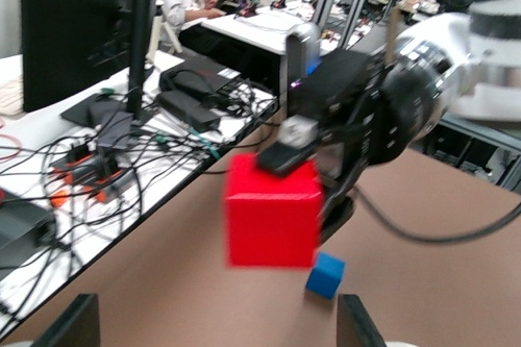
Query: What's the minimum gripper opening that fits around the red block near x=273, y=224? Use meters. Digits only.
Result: 0.056
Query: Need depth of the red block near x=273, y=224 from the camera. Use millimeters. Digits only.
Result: 243
